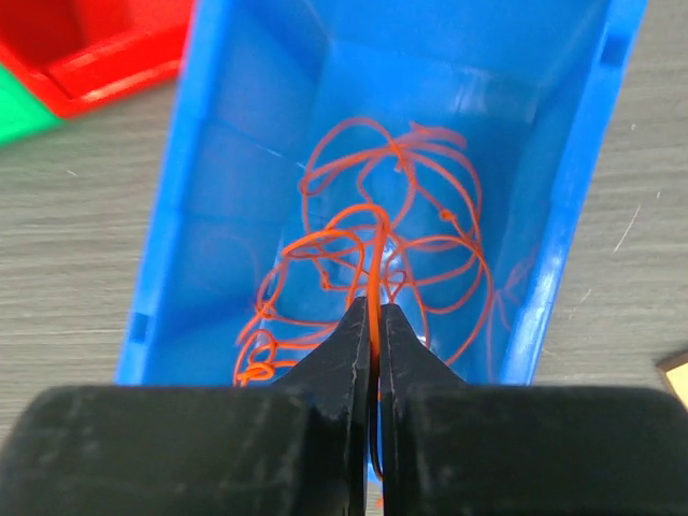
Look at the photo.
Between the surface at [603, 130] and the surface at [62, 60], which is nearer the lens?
the surface at [603, 130]

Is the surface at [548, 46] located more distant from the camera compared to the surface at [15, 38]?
no

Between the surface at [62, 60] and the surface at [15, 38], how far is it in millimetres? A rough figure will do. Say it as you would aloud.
twenty-two millimetres

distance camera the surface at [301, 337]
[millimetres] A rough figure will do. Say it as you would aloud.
two hundred eighty-three millimetres

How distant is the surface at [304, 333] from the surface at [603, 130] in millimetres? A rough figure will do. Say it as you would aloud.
one hundred ninety-six millimetres

